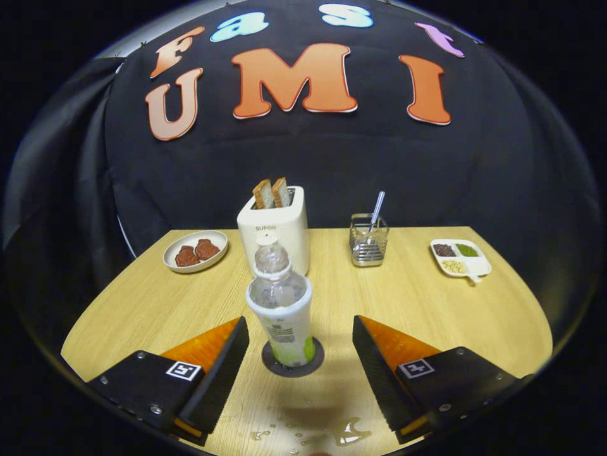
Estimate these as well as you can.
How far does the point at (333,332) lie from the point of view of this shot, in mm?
275 millimetres
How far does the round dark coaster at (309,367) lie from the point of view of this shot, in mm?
215 millimetres
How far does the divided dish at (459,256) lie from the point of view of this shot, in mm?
390 millimetres
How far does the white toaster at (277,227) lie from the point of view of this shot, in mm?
339 millimetres
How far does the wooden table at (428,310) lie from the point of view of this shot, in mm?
287 millimetres
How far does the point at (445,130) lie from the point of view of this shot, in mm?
434 millimetres
